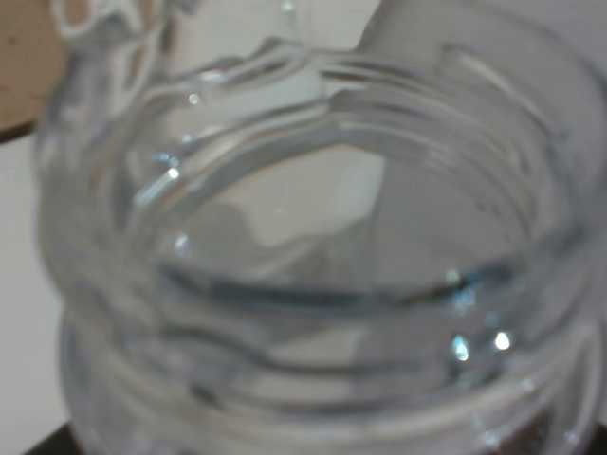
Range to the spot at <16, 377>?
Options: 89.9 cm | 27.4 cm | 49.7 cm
27.4 cm

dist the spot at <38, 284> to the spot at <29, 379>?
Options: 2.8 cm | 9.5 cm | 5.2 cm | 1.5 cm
5.2 cm

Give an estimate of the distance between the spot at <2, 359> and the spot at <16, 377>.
1.3 cm.

